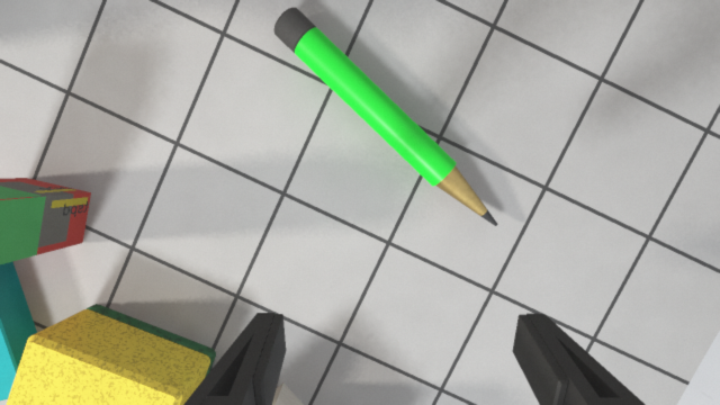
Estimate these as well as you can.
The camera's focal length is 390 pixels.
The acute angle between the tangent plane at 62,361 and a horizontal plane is 0°.
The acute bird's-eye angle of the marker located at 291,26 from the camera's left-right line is 43°.
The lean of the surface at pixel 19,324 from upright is 0°.
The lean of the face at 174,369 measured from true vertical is 0°.
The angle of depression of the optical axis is 85°.
